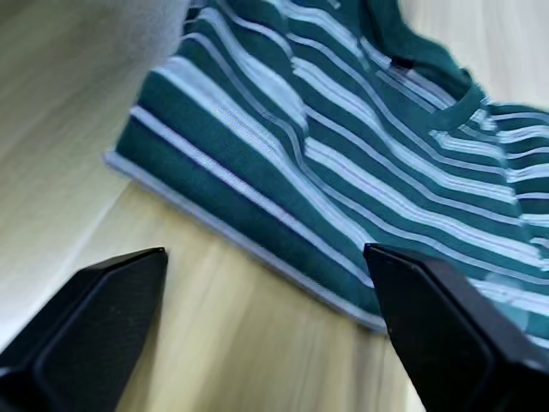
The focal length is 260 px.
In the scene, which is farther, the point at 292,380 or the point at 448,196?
the point at 448,196

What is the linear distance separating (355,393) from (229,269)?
0.250 feet

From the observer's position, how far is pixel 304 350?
0.110 m

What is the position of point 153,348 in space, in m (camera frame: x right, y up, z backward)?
(-0.042, -0.045, -0.092)

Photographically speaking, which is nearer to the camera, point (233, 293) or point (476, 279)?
point (233, 293)

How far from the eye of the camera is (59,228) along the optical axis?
92 mm

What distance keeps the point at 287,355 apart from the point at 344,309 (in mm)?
33

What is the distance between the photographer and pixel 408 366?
0.075 metres

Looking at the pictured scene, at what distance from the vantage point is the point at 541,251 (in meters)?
0.168

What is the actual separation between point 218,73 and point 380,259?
0.317ft

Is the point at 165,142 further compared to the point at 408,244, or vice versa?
the point at 408,244

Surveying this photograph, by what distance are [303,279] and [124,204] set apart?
0.260 ft

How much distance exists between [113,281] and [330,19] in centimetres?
19.1

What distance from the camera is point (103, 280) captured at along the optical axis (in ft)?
0.212

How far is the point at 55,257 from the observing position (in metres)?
0.090

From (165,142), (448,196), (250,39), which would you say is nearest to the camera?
(165,142)

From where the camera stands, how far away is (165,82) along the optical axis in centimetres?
9.4

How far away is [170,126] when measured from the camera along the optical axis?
95 mm

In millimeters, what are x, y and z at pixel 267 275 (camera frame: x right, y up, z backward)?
(-3, -23, -112)

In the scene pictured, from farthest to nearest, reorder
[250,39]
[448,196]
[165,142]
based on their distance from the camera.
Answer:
[448,196] > [250,39] > [165,142]

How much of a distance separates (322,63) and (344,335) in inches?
5.89

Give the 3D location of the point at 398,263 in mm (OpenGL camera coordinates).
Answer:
(36, -12, -77)

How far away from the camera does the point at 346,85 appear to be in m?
0.158
